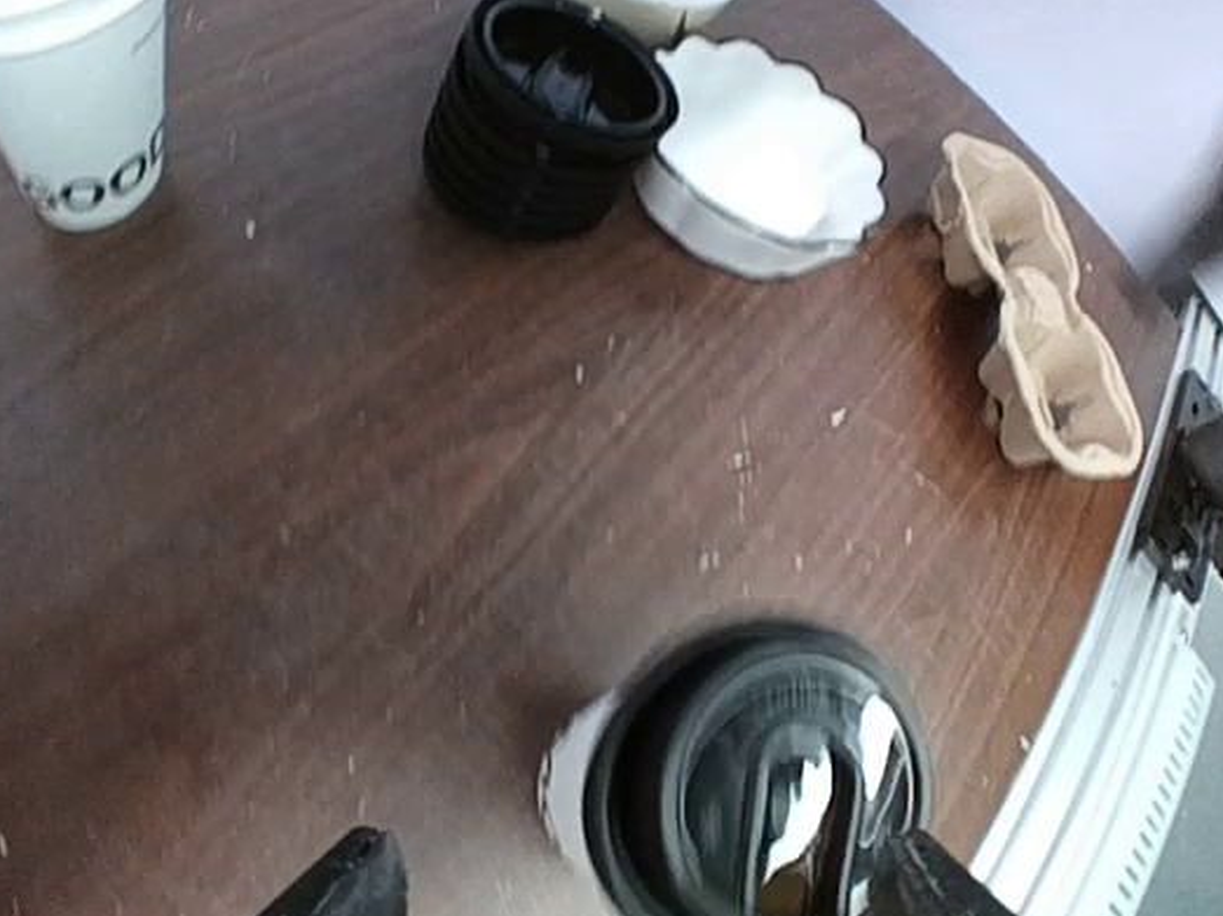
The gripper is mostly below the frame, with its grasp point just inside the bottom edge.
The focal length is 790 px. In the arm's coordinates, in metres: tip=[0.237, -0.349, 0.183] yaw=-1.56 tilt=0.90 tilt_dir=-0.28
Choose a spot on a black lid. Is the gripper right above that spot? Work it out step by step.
Black lid: at (760, 762)
Spot straight below the gripper: (463, 823)
Gap right in the picture ≈ 0.044 m
Gap up in the picture ≈ 0.018 m
Picture right, in the arm's axes = (cos(yaw), sin(yaw)) = (cos(-1.56), sin(-1.56)) = (0.011, -1.000)
Picture up, in the arm's axes = (-sin(yaw), cos(yaw)) = (1.000, 0.011)
Move = gap right × picture right + gap up × picture up = 0.044 × (0.011, -1.000) + 0.018 × (1.000, 0.011) = (0.018, -0.044) m
Target = tip + move = (0.237, -0.349) + (0.018, -0.044) = (0.255, -0.393) m
Length of the move = √(0.018² + (-0.044)²) = 0.048 m
Lined up (within 0.02 m)? 0.048 ≥ 0.02, so no
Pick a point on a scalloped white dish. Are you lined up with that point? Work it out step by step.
Scalloped white dish: at (764, 174)
Spot straight below the gripper: (463, 823)
Gap right in the picture ≈ 0.124 m
Gap up in the picture ≈ 0.310 m
Picture right, in the arm's axes = (cos(yaw), sin(yaw)) = (cos(-1.56), sin(-1.56)) = (0.011, -1.000)
Picture up, in the arm's axes = (-sin(yaw), cos(yaw)) = (1.000, 0.011)
Move = gap right × picture right + gap up × picture up = 0.124 × (0.011, -1.000) + 0.310 × (1.000, 0.011) = (0.311, -0.121) m
Target = tip + move = (0.237, -0.349) + (0.311, -0.121) = (0.548, -0.470) m
Length of the move = √(0.311² + (-0.121)²) = 0.334 m
Lined up (within 0.02 m)? 0.334 ≥ 0.02, so no
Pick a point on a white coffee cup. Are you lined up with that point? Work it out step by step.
White coffee cup: at (62, 80)
Spot straight below the gripper: (463, 823)
Gap right in the picture ≈ -0.171 m
Gap up in the picture ≈ 0.198 m
Picture right, in the arm's axes = (cos(yaw), sin(yaw)) = (cos(-1.56), sin(-1.56)) = (0.011, -1.000)
Picture up, in the arm's axes = (-sin(yaw), cos(yaw)) = (1.000, 0.011)
Move = gap right × picture right + gap up × picture up = -0.171 × (0.011, -1.000) + 0.198 × (1.000, 0.011) = (0.196, 0.173) m
Target = tip + move = (0.237, -0.349) + (0.196, 0.173) = (0.433, -0.176) m
Length of the move = √(0.196² + 0.173²) = 0.261 m
Lined up (within 0.02 m)? 0.261 ≥ 0.02, so no
